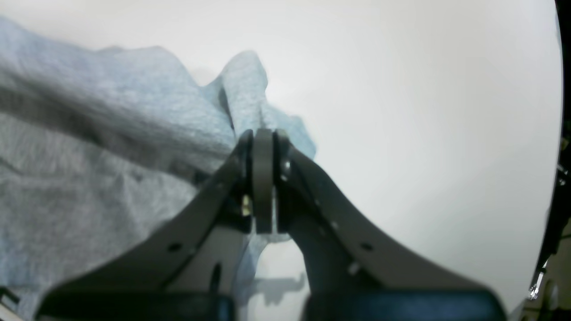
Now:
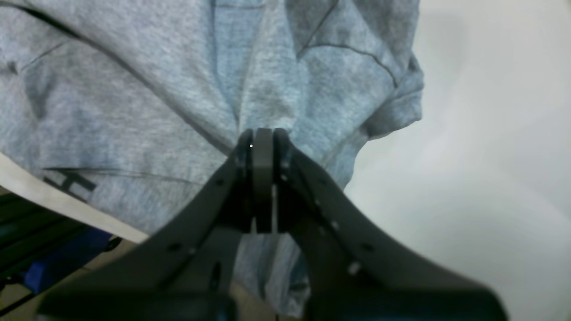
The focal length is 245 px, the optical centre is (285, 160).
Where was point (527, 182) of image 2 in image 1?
hidden
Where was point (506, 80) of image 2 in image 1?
[366, 193]
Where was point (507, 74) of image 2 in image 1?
[366, 189]
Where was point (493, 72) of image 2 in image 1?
[357, 189]
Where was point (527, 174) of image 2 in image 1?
hidden
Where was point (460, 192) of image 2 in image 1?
hidden
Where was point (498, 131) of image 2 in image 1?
hidden
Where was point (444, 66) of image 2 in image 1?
hidden
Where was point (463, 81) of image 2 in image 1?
hidden
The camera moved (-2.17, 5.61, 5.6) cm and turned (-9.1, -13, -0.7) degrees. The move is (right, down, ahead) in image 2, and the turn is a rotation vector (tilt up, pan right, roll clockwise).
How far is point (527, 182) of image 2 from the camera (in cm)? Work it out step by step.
Match in image 1: hidden, so can't triangulate
Estimated depth ≈ 19.0 cm
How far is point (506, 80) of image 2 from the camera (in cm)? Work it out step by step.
Match in image 1: (366, 193)
Lens distortion: small
Without the rotation = (366, 193) rotated by (9.1, 13, 0.7) degrees = (433, 157)
Shift in y = 157 - 80 = 77 px
Pixels from centre = 157 - 160 = -3 px
Depth = (focal length * move down - pixels from centre * move ahead) / shift = (245 * 5.61 - (-3) * 5.6) / 77 = (1374.45 - (-16.8)) / 77 = 1391.25 / 77 = 18.1 cm
